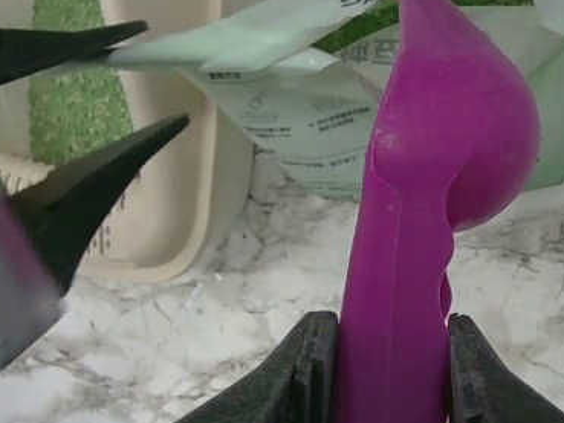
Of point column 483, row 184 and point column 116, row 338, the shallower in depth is point column 483, row 184.
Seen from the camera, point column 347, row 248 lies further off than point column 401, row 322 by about 37 cm.
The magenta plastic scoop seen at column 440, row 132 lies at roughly 16 cm from the camera.
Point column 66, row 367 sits 70 cm from the camera.
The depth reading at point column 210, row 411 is 9 cm.
